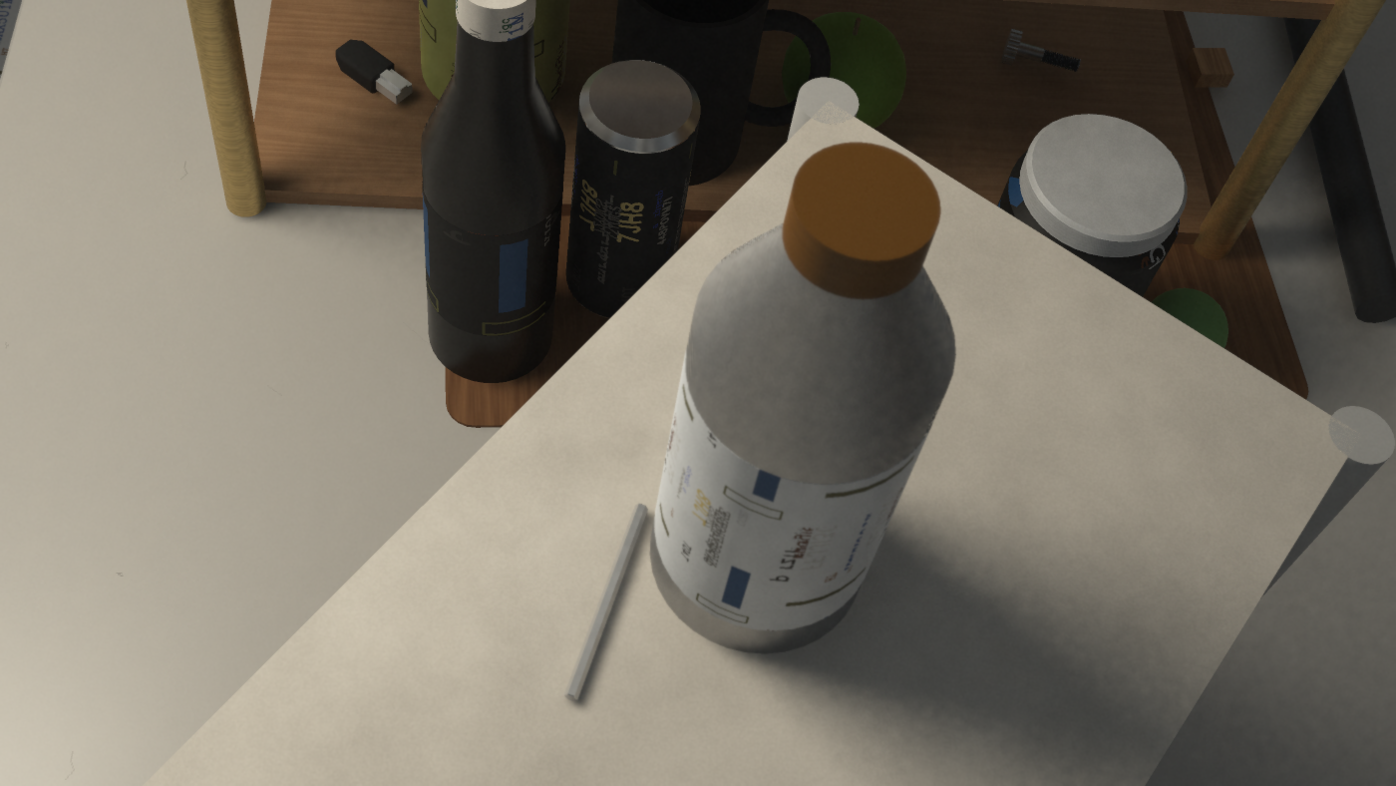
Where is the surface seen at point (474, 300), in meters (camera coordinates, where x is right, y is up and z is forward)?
(-0.099, 0.041, 0.746)

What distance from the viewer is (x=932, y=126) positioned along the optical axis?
908 mm

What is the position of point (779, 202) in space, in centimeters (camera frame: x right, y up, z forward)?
(2.6, 6.0, 53.3)

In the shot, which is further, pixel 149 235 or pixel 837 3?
pixel 837 3

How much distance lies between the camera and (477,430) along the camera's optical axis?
0.79m

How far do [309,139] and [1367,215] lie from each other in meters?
0.55

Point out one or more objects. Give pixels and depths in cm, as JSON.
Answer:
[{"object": "bolt", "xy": [1035, 53], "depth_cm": 92.9}]

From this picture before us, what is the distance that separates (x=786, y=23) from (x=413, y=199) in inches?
8.10

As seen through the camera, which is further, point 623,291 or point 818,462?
point 623,291

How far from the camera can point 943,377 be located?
1.207 feet

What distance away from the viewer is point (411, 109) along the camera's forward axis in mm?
874

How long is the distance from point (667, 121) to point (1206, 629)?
350 millimetres

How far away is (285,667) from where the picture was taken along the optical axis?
0.43 m

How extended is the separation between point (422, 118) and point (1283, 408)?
503 mm

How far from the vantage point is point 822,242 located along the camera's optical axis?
0.33 metres

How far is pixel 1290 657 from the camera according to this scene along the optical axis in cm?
77.3

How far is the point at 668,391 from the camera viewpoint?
0.49 m

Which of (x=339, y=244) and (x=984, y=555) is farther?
(x=339, y=244)
